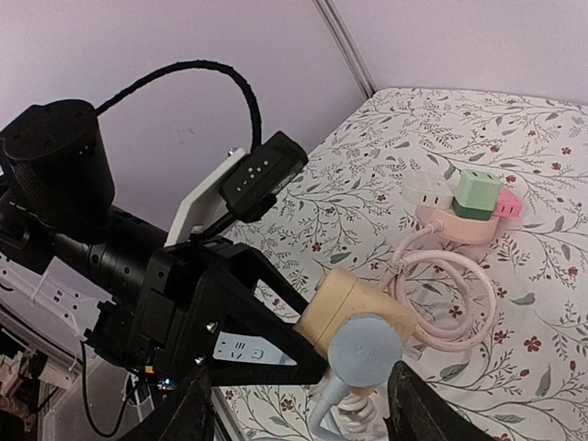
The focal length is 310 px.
1. Which way must the green adaptor at (478, 191) move to reach the pale blue plug at (363, 349), left or right?
Left.
2. Relative to the pale blue plug at (363, 349), is the green adaptor at (478, 191) farther from or closer to the camera?
Farther.
3. The pale blue plug at (363, 349) won't move. To reach it, does the green adaptor at (478, 191) go up or down in the image?
Down.
